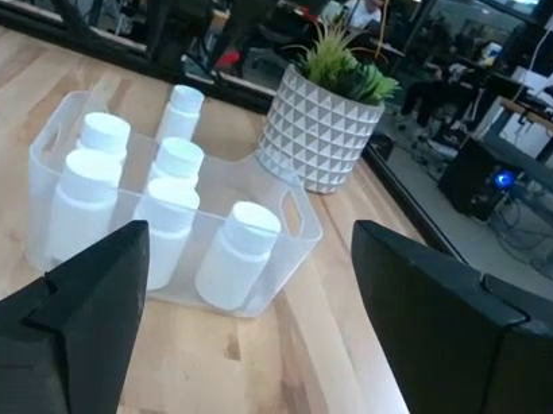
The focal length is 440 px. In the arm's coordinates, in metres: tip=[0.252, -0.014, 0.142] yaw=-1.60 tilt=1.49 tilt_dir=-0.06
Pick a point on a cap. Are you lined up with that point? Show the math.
Cap: at (254, 227)
Spot straight below the gripper: below the image
Error right in the image ≈ 0.040 m
Error up in the image ≈ 0.146 m
Image right, in the arm's axes = (cos(yaw), sin(yaw)) = (cos(-1.60), sin(-1.60)) = (-0.029, -1.000)
Image up, in the arm's axes = (-sin(yaw), cos(yaw)) = (1.000, -0.029)
Move = error right * image right + error up * image up = 0.040 * (-0.029, -1.000) + 0.146 * (1.000, -0.029) = (0.145, -0.044) m
Goal = tip + move = (0.252, -0.014) + (0.145, -0.044) = (0.397, -0.058) m
Length of the move = sqrt(0.145^2 + (-0.044)^2) = 0.152 m
Lined up (within 0.02 m)? 0.152 >= 0.02, so no
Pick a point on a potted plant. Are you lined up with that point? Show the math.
Potted plant: at (335, 89)
Spot straight below the gripper: below the image
Error right in the image ≈ 0.143 m
Error up in the image ≈ 0.418 m
Image right, in the arm's axes = (cos(yaw), sin(yaw)) = (cos(-1.60), sin(-1.60)) = (-0.029, -1.000)
Image up, in the arm's axes = (-sin(yaw), cos(yaw)) = (1.000, -0.029)
Move = error right * image right + error up * image up = 0.143 * (-0.029, -1.000) + 0.418 * (1.000, -0.029) = (0.414, -0.155) m
Goal = tip + move = (0.252, -0.014) + (0.414, -0.155) = (0.666, -0.169) m
Length of the move = sqrt(0.414^2 + (-0.155)^2) = 0.442 m
Lined up (within 0.02 m)? 0.442 >= 0.02, so no
